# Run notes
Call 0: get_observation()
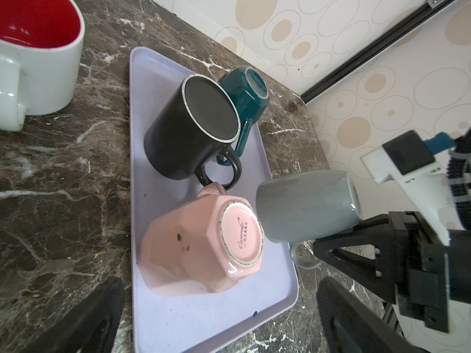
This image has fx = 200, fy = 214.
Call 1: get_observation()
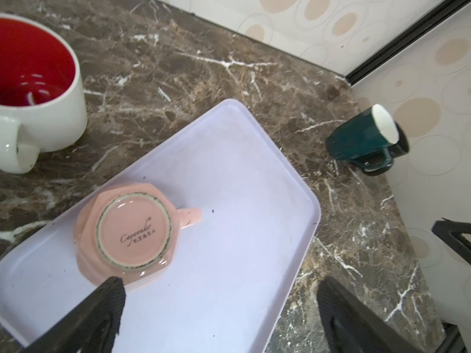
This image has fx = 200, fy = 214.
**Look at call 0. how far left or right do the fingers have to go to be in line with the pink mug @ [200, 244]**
13 millimetres left

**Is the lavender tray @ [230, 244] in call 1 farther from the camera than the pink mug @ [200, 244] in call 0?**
yes

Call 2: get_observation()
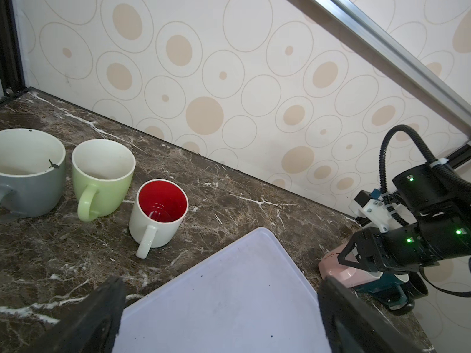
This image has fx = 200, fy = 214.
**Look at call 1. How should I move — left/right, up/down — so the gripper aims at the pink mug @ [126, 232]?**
59 millimetres left and 1 millimetre up

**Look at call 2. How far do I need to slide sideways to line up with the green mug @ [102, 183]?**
158 millimetres left

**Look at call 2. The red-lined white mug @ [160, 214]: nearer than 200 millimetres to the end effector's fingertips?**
no

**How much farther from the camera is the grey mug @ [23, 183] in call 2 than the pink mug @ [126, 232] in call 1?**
103 millimetres

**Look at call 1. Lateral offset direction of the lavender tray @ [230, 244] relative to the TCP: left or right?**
right

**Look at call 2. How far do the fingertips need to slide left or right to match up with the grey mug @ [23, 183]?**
228 millimetres left

